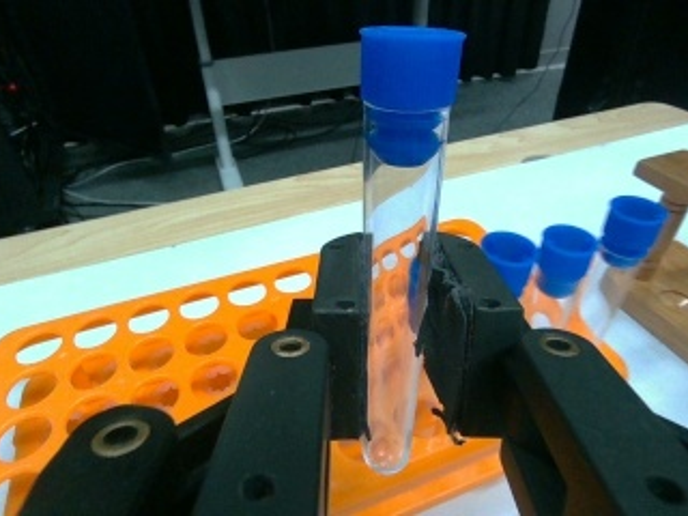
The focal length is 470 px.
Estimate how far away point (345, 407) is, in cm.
8.3
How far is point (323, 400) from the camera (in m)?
0.06
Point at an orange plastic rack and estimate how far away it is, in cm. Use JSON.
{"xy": [151, 349], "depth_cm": 20.0}
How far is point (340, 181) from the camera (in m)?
0.44
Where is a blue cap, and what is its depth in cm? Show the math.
Position in the image: (568, 244)
Opposite edges: (548, 295), (575, 227)
Span in the image = √((575 − 548)² + (295 − 227)²) = 73 px
True span ≈ 2.3 cm
Distance from the camera = focal length × true span ÷ span in the image = 470 × 2.3 ÷ 73 = 14.8 cm
